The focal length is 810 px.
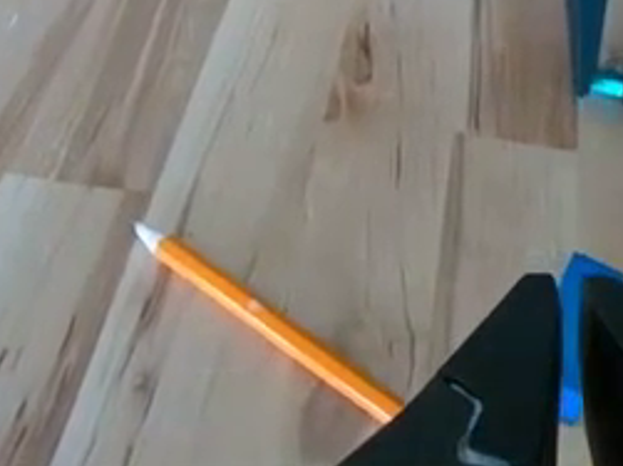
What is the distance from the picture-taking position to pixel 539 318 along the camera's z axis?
86mm

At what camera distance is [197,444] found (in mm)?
225

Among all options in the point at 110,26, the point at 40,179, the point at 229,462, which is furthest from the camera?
the point at 110,26

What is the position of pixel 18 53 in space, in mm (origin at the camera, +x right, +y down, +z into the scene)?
(-96, -61, 298)

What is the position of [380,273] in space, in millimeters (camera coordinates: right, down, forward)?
(22, 12, 249)

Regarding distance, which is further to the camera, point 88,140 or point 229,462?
point 88,140

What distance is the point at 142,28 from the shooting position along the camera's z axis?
0.998ft

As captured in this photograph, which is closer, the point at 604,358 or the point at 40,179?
the point at 604,358

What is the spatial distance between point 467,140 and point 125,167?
111 mm

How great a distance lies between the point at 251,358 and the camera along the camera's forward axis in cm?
23.7

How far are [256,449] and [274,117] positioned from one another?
0.366 ft

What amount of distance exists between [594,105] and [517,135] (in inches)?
1.38

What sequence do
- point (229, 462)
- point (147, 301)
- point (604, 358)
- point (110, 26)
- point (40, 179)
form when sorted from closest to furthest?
point (604, 358), point (229, 462), point (147, 301), point (40, 179), point (110, 26)

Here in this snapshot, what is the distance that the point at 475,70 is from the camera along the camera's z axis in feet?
0.96

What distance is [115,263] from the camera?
254 millimetres

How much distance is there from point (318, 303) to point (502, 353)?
6.62 inches

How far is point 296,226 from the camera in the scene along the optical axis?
10.19 inches

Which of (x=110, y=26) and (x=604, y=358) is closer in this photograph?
(x=604, y=358)

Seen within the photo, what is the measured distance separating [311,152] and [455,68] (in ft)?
0.21

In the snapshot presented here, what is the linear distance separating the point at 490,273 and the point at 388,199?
0.04 meters

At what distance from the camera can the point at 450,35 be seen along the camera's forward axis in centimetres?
30.2

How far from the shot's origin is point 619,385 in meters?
0.08

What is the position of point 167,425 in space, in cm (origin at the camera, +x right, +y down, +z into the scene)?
(-3.5, 5.0, 22.8)
